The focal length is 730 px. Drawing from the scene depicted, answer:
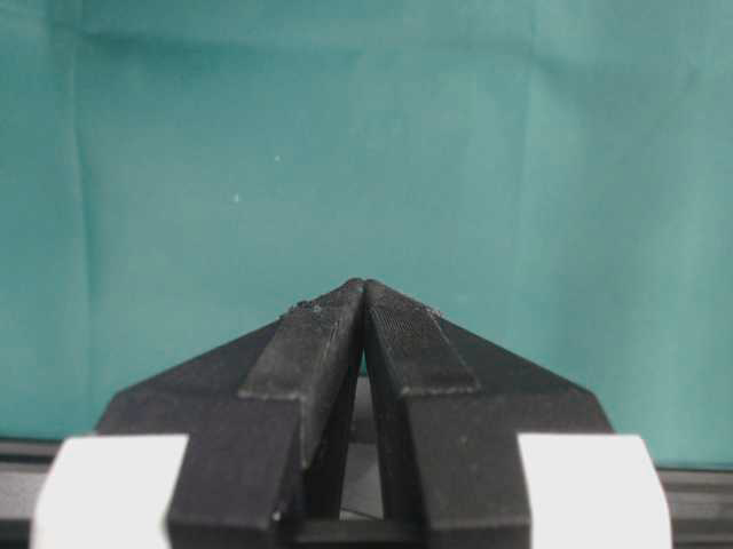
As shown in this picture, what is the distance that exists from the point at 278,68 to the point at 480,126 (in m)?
0.114

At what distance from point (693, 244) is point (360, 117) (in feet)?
0.663

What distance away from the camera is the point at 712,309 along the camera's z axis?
1.380 feet

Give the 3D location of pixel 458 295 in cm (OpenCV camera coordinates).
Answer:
(6.0, 1.5, 41.9)

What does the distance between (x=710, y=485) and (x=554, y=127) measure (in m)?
0.230

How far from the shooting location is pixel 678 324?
42.2cm

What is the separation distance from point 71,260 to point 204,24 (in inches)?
6.01

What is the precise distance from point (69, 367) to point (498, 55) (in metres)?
0.304

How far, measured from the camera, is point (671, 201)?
0.408 m

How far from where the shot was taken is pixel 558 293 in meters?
0.419

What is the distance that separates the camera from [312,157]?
403mm

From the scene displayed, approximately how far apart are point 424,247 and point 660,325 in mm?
145

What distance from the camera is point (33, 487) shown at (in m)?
0.434

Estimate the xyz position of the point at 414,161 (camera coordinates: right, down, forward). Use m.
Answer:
(0.033, -0.060, 0.404)

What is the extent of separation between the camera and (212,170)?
406 millimetres

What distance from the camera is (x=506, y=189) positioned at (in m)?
0.406

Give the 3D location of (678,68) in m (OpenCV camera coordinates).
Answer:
(0.176, -0.109, 0.392)

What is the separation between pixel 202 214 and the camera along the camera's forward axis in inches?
16.17
